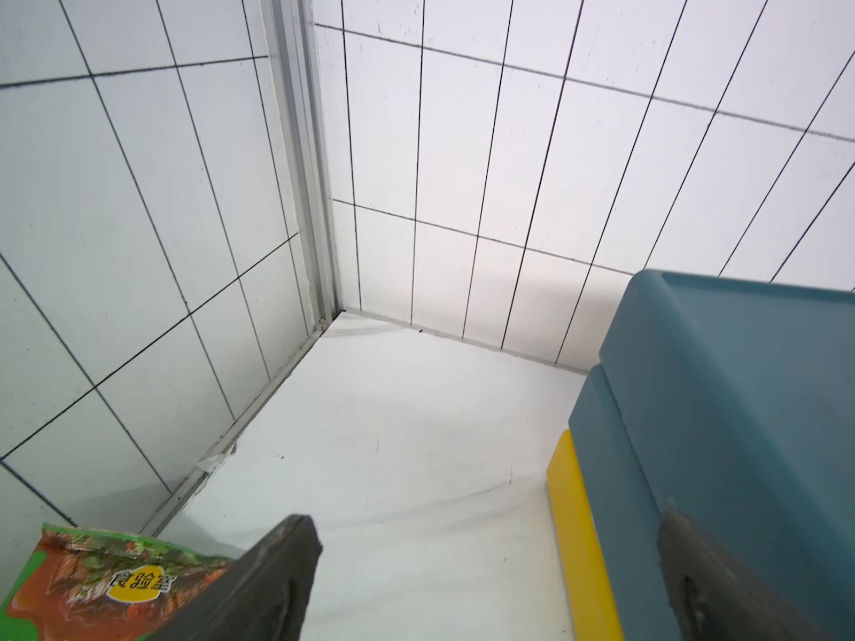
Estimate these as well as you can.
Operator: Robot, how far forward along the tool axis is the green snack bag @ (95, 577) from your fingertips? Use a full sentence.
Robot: Along where the gripper points, the separation between its tips and the green snack bag @ (95, 577) is 6 centimeters.
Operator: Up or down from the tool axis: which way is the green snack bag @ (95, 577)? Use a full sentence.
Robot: In gripper coordinates, the vertical direction toward the green snack bag @ (95, 577) is down.
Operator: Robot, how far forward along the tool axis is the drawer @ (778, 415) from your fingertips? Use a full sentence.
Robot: Along where the gripper points, the separation between its tips and the drawer @ (778, 415) is 5 centimeters.
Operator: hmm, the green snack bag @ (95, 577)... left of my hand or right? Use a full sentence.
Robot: Relative to the end effector, the green snack bag @ (95, 577) falls on the left.
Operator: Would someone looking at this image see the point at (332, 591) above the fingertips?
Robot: No.
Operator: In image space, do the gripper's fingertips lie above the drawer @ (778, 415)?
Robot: No.
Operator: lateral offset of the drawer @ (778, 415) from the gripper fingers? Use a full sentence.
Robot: The left/right gap between the gripper fingers and the drawer @ (778, 415) measures 13 centimeters right.
